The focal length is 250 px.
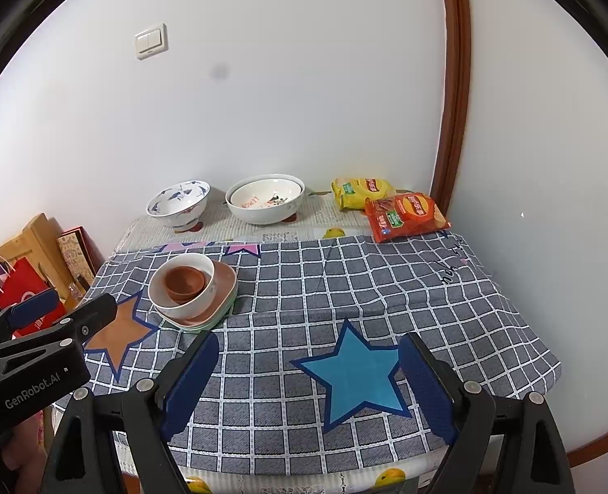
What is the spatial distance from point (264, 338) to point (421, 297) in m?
0.271

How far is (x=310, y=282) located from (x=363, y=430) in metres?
0.270

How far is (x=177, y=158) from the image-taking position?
630 mm

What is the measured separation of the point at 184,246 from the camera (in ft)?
1.755

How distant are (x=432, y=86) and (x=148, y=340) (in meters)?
0.913

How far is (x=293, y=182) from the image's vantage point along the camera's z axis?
0.656m

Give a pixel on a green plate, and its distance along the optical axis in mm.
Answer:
(222,315), 380 mm

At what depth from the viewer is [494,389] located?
24.8cm

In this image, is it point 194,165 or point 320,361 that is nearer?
point 320,361

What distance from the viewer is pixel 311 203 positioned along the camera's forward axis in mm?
680

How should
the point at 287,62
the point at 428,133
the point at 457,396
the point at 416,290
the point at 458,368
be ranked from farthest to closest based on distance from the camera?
the point at 428,133
the point at 287,62
the point at 416,290
the point at 458,368
the point at 457,396

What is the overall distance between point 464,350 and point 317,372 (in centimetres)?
23.6

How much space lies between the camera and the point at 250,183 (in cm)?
67.0

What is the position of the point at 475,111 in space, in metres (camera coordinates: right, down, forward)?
(0.464, -0.385, 0.500)

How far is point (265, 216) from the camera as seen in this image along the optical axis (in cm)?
55.5

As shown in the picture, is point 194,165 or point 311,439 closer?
point 311,439

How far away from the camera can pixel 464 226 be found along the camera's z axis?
2.154 ft

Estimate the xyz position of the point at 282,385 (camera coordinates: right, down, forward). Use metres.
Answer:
(-0.029, 0.186, 0.302)
